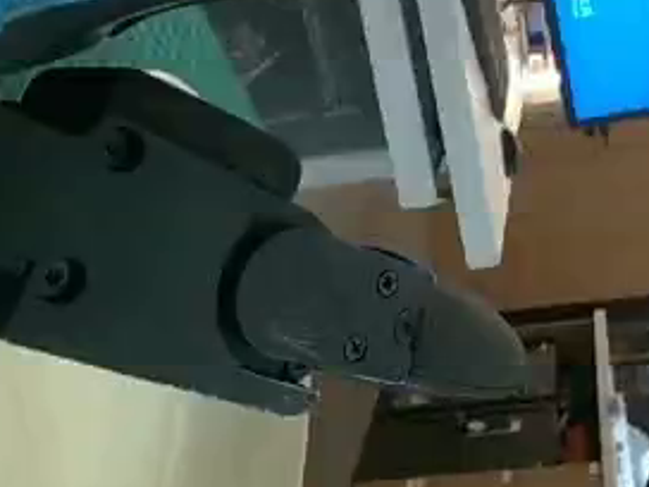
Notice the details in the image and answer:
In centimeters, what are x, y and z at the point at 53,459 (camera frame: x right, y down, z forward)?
(-10.0, 8.0, 38.5)

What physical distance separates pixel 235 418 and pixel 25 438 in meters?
0.129

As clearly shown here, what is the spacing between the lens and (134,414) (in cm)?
44.4

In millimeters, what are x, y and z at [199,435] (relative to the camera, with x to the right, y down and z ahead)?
(-57, 90, 475)

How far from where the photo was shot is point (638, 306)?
396.6 centimetres

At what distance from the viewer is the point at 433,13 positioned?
4.625 ft

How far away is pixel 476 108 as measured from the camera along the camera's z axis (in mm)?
1508

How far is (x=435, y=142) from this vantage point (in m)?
1.519

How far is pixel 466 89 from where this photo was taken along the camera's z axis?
1462mm

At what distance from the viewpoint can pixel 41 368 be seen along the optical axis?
38.2cm

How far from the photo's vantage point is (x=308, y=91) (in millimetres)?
1883

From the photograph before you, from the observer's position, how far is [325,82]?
186.3 cm

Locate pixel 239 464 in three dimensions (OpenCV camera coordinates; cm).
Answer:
(-3.8, 10.4, 47.4)
